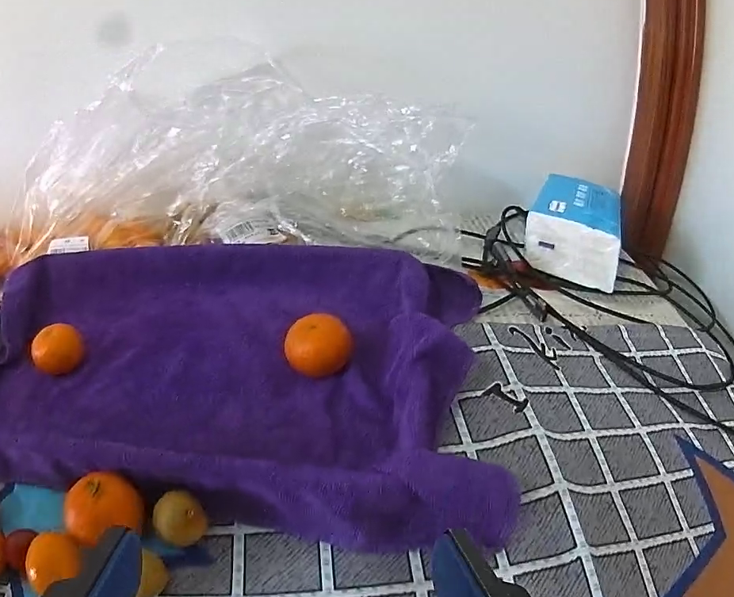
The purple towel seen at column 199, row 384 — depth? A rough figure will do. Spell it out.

Twenty-nine centimetres

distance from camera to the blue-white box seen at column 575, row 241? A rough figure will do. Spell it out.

Forty centimetres

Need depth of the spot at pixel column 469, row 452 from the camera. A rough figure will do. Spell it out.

Twenty-six centimetres

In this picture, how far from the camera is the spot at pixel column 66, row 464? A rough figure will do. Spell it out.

Twenty-one centimetres

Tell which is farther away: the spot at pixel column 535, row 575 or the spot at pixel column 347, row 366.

The spot at pixel column 347, row 366

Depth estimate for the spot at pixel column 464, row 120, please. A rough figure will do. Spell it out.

Forty-three centimetres

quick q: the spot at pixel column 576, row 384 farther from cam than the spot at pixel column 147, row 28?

No

